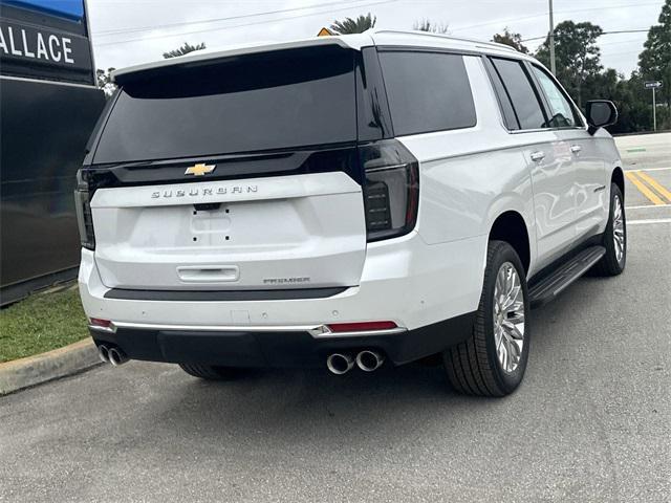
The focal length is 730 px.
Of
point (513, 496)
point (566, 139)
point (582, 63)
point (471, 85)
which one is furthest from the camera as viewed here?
point (582, 63)

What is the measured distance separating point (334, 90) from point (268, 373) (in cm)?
222

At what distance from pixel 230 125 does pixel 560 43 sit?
264 ft

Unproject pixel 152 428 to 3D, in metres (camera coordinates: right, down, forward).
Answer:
(-1.04, 1.00, 4.12)

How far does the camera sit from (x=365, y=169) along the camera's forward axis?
3160 mm

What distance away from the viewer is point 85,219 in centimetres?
384

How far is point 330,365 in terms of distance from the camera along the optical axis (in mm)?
3312

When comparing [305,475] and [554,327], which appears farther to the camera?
[554,327]

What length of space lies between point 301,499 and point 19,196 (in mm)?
5319

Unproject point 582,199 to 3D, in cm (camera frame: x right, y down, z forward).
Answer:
(187, -39, 550)

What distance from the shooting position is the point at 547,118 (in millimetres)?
5219

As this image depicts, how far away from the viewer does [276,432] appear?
12.8 ft

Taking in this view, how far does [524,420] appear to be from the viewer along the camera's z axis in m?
3.75

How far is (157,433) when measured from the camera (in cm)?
404

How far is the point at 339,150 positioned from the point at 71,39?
243 inches

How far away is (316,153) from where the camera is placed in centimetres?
321

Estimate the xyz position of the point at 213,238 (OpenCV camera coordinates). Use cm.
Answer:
(-57, -6, 341)

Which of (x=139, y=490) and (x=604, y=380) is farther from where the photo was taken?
(x=604, y=380)

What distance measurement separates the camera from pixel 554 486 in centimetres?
308

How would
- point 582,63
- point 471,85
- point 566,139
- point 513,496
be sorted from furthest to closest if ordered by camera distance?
point 582,63 > point 566,139 > point 471,85 > point 513,496

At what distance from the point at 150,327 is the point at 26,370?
6.47ft

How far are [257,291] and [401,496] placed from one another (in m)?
1.10

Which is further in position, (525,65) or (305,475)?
(525,65)
